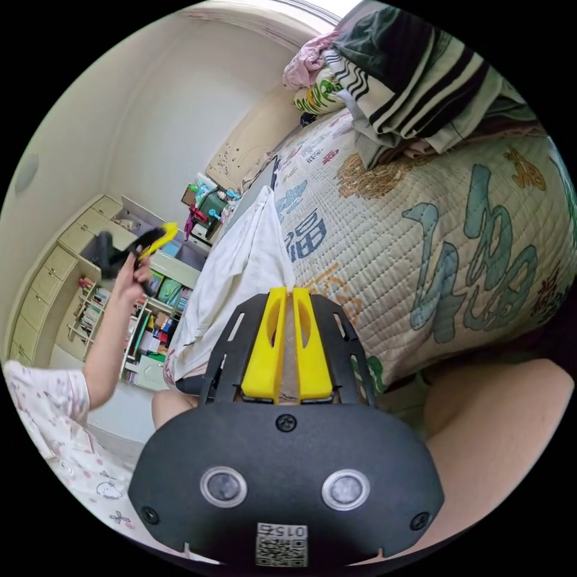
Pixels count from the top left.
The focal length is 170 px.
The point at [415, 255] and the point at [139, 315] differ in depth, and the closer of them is the point at [415, 255].
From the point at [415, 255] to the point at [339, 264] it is 0.14 metres.
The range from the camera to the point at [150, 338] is 4.00 metres.
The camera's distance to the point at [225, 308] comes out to 0.54 metres.
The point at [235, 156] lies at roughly 3.37 metres from the camera.
